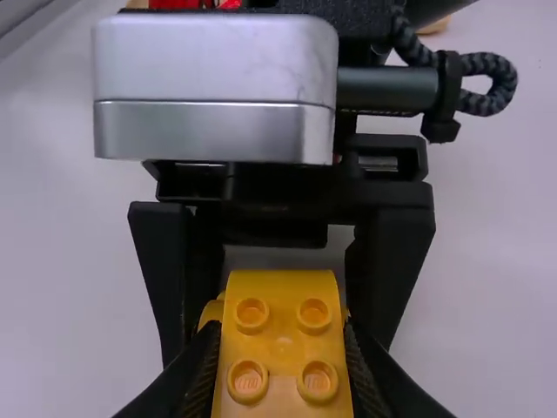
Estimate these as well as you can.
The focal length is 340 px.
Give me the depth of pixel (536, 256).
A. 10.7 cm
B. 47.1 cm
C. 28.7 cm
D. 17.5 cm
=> D. 17.5 cm
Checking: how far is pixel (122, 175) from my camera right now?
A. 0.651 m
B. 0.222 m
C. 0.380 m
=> B. 0.222 m
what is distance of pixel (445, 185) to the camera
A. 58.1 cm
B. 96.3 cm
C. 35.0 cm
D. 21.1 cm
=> D. 21.1 cm
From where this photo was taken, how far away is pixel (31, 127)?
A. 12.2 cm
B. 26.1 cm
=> B. 26.1 cm
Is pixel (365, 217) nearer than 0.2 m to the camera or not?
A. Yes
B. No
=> A. Yes
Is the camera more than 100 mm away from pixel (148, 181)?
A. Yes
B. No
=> A. Yes
